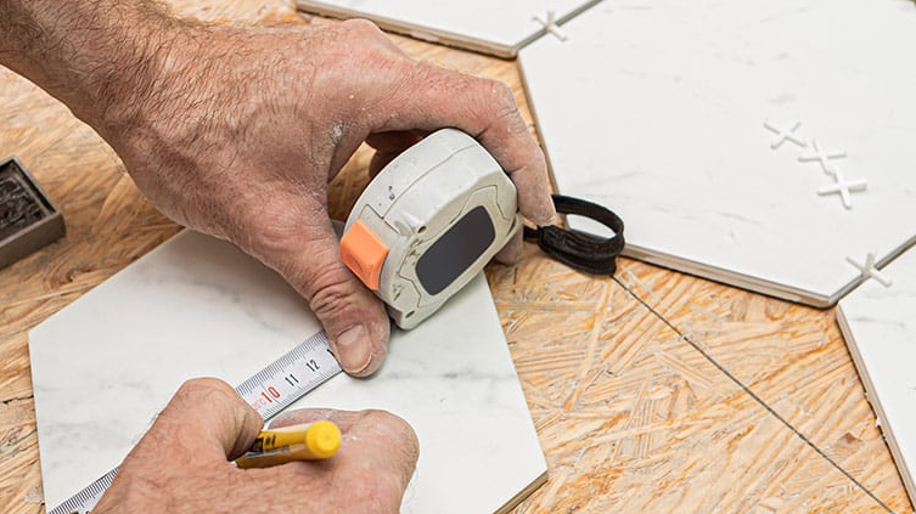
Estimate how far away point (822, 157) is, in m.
0.90
